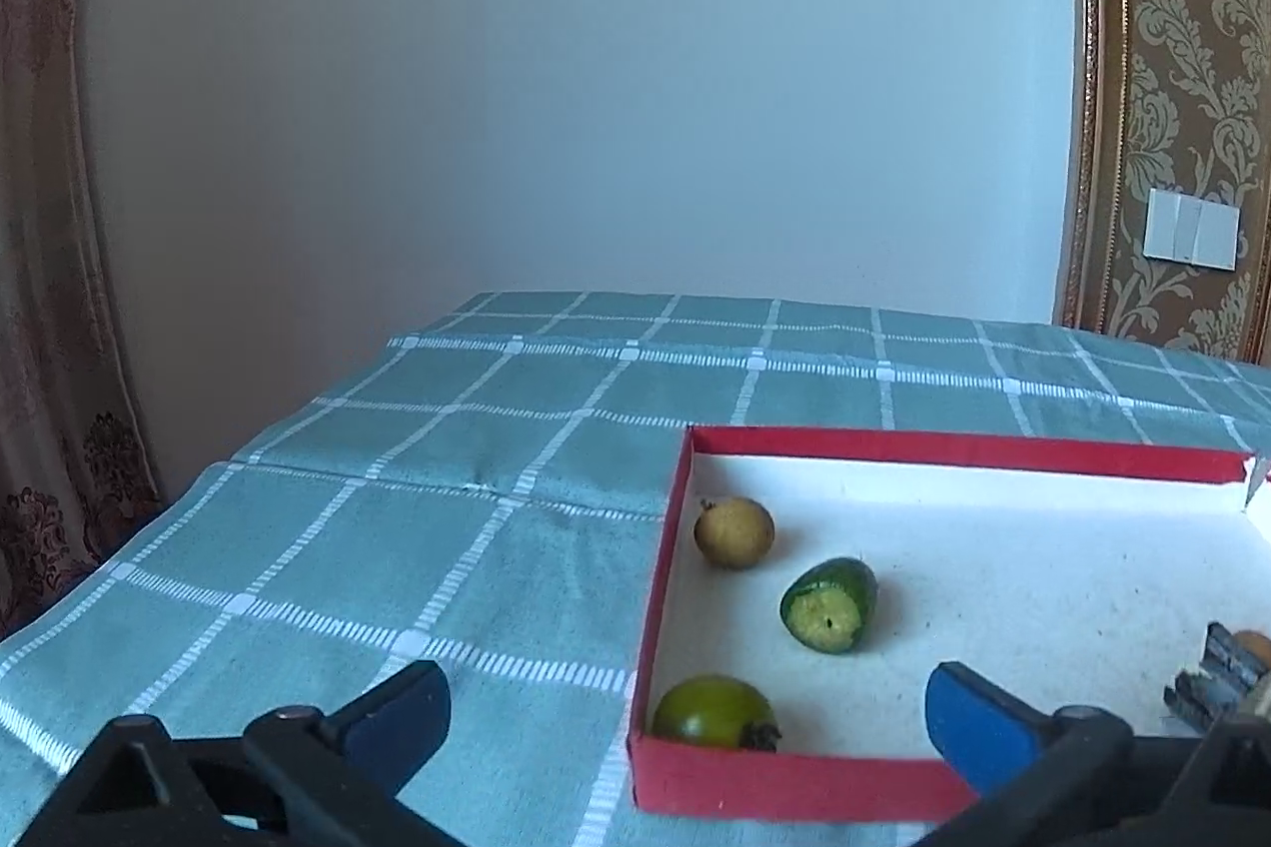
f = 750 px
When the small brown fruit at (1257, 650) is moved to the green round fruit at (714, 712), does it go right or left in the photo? Left
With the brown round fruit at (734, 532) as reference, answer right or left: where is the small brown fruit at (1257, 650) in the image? Right
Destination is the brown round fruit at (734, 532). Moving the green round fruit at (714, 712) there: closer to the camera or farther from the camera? Farther
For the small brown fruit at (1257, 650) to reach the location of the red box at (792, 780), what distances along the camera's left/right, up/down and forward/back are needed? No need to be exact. Left: 0.18 meters; down: 0.02 meters; back: 0.03 meters
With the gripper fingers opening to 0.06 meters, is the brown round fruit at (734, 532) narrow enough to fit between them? Yep
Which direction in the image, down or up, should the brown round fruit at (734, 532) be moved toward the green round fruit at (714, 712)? Down
